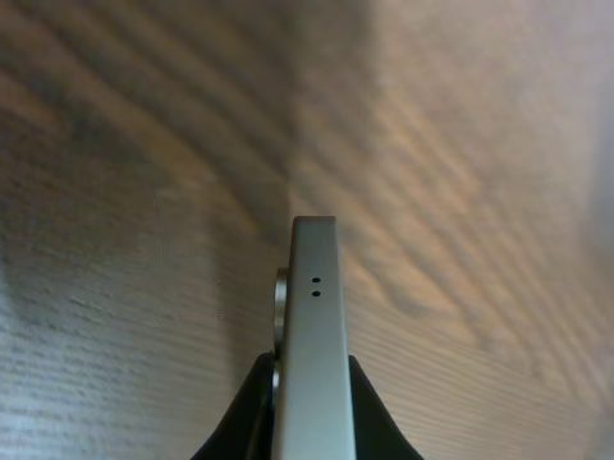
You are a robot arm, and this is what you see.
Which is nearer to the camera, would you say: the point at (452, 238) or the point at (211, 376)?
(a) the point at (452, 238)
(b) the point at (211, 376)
b
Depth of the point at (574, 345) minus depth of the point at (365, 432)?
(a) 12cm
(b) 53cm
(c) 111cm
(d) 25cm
d
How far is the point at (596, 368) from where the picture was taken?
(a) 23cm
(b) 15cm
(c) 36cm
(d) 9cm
c
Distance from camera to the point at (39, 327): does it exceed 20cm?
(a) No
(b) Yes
a
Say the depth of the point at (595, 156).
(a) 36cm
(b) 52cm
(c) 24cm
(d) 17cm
c
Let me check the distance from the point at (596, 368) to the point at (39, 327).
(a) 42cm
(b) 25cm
a
